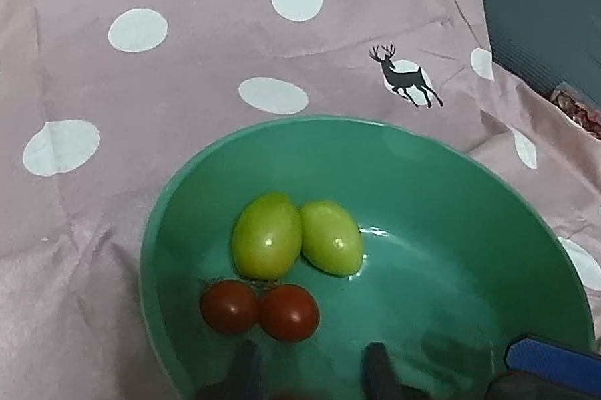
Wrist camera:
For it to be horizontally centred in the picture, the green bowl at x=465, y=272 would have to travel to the left.
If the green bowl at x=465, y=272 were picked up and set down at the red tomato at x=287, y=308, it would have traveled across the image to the left.
